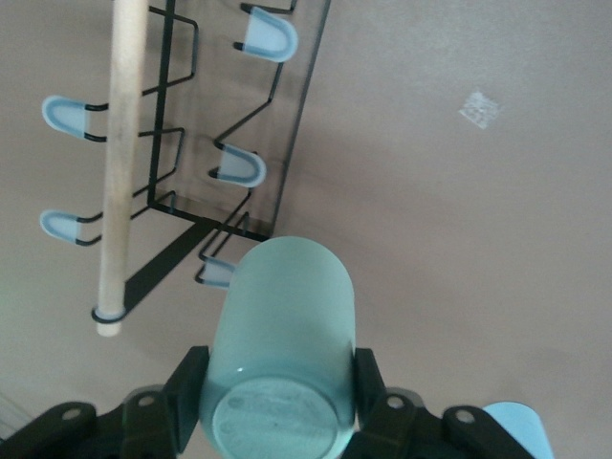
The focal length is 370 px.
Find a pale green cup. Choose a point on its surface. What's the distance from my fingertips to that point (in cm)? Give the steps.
Where the fingertips would meet: pixel (284, 365), depth ≈ 16.4 cm
Pale green cup: pixel (277, 401), depth ≈ 12.6 cm
Ahead = object depth - fingertip depth = 12.6 - 16.4 = -3.8 cm
Right of the fingertips ≈ 0.0 cm
Down from the fingertips ≈ -0.2 cm
Distance = √(ahead² + right² + down²) = √((-3.8)² + 0.0² + (-0.2)²) = 3.8 cm
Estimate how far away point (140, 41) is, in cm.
16.4
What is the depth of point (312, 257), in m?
0.188
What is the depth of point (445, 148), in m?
0.327
